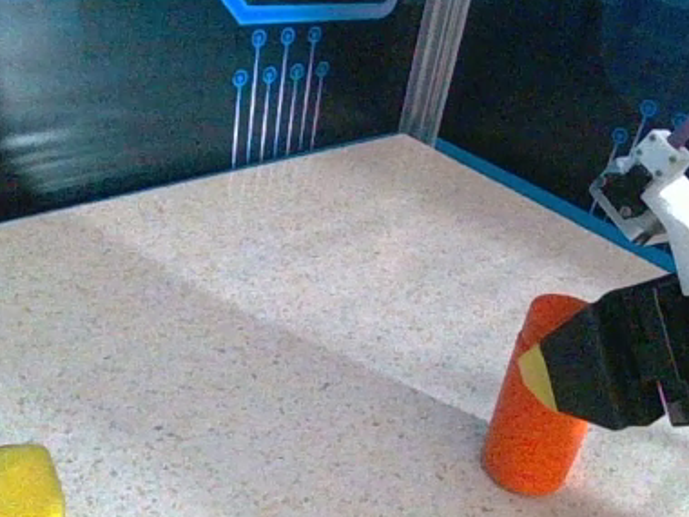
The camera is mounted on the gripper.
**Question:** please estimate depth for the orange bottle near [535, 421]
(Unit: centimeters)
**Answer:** Close to 38.1 cm.

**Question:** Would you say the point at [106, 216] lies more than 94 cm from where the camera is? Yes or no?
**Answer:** no

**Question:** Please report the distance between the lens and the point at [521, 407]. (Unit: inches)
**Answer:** Looks like 15.2 in.

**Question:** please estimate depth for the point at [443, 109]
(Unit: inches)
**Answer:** Roughly 35.1 in from the viewpoint.

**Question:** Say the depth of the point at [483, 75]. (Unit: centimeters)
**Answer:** 83.7 cm or so.

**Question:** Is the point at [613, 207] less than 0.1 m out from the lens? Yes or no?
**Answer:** no

